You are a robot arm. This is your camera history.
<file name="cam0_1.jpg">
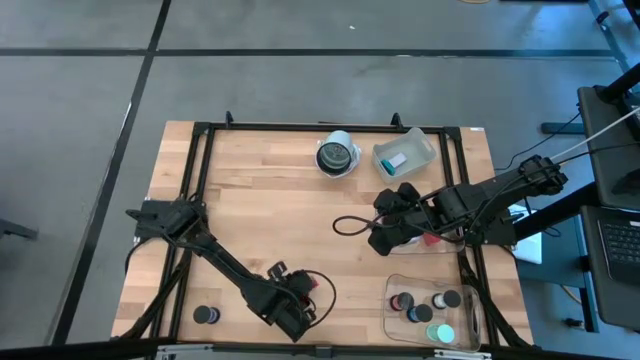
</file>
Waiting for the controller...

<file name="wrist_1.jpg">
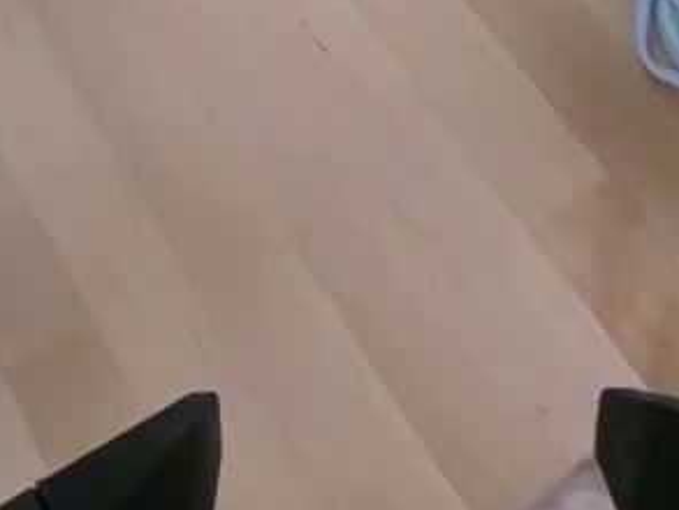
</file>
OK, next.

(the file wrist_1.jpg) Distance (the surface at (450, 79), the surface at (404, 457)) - 0.182 m
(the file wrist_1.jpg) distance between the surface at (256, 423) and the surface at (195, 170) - 0.125 m
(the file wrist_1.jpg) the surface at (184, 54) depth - 0.386 m
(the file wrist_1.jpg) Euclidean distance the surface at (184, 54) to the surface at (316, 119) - 0.077 m
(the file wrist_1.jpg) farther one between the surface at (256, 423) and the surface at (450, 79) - The surface at (450, 79)
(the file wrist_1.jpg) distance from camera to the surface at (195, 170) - 0.364 m
